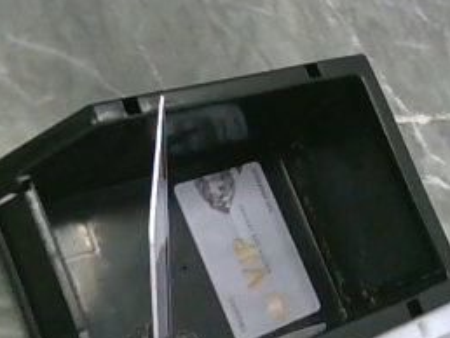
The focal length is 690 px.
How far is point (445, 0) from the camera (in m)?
0.470
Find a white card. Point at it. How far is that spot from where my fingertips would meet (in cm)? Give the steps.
Where the fingertips would meet: at (176, 337), depth ≈ 14.9 cm
White card: at (241, 237), depth ≈ 35.1 cm
Ahead = object depth − fingertip depth = 35.1 − 14.9 = 20.2 cm
Right of the fingertips ≈ 2.9 cm
Down from the fingertips ≈ -2.8 cm
Total distance = √(ahead² + right² + down²) = √(20.2² + 2.9² + (-2.8)²) = 20.6 cm
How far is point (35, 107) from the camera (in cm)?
32.9
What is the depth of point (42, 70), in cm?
33.6
